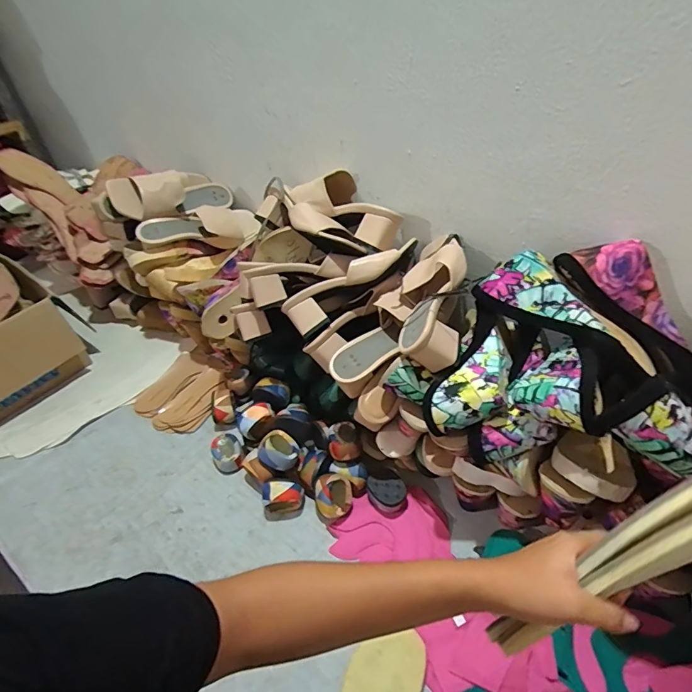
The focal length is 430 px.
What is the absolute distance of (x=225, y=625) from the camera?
321 mm

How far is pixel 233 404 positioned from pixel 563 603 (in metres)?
0.597

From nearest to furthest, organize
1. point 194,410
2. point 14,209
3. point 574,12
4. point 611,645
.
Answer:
point 574,12 → point 611,645 → point 194,410 → point 14,209

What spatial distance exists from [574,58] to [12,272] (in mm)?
988

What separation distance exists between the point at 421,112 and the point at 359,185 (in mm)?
167

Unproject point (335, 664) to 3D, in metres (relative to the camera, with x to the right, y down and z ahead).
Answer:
(-0.013, 0.383, 0.517)

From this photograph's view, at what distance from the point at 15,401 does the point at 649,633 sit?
1029 mm

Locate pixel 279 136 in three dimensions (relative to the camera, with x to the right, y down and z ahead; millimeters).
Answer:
(-120, -375, 766)

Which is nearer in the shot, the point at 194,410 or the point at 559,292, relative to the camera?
the point at 559,292

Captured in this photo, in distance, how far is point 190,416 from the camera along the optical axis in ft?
2.613

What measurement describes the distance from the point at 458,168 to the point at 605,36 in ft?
0.674

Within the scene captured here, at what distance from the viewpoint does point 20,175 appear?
0.876 m

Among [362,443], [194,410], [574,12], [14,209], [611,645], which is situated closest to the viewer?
[574,12]

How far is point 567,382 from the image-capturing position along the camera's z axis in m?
0.431

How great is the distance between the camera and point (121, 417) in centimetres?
80.0

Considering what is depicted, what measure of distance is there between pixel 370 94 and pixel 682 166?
38.5 cm

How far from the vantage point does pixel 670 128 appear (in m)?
0.426

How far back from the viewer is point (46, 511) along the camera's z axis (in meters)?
0.665

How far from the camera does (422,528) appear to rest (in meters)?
0.625

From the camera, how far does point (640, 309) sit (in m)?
0.495

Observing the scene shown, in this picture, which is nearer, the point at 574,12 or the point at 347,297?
the point at 574,12

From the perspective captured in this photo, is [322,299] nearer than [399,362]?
No

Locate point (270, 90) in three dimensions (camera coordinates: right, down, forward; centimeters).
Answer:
(-12.2, -41.0, 68.9)
